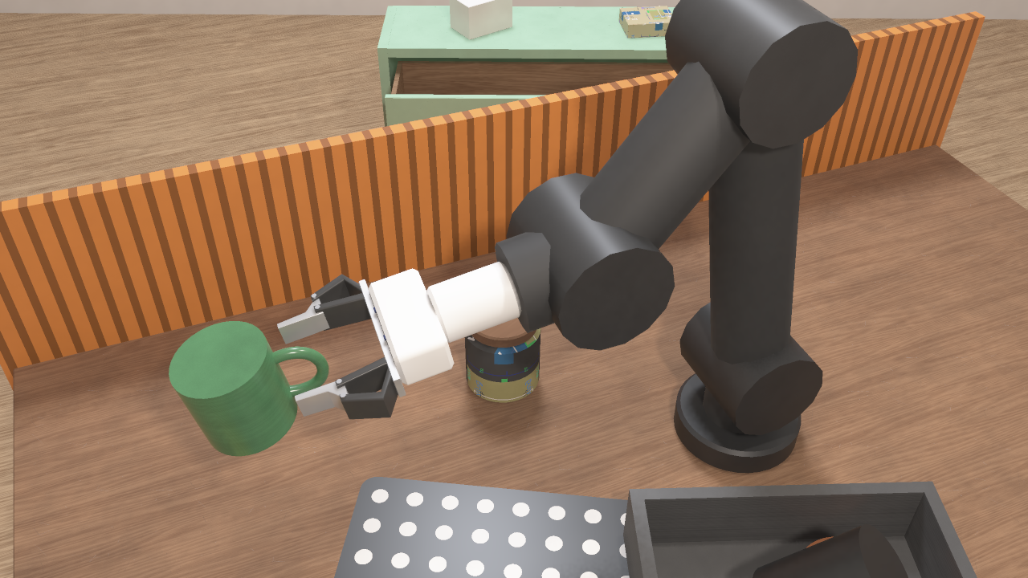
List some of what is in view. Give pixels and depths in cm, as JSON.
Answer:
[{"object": "jar", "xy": [503, 362], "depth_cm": 106.0}]

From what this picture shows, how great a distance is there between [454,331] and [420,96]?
843mm

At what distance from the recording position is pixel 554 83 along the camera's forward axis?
1.71 meters

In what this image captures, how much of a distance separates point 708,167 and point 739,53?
0.305 feet

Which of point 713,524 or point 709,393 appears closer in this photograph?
point 713,524

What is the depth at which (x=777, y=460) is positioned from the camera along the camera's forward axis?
1.03 m

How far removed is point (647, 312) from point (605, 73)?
3.260 ft

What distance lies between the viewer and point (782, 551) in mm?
953

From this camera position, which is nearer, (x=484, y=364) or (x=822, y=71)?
(x=822, y=71)

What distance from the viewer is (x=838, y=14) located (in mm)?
3744

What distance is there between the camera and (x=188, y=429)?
3.534 ft

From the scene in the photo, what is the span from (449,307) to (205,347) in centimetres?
19.6

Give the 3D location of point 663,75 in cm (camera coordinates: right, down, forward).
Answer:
(20.1, -28.6, 126.7)

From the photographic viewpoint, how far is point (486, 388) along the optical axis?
1094 mm

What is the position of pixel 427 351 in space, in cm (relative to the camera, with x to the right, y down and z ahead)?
(-6.8, 4.9, 74.6)

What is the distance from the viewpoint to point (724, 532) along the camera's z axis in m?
0.95

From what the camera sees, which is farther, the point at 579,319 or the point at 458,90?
the point at 458,90

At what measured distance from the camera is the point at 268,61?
344.7 centimetres
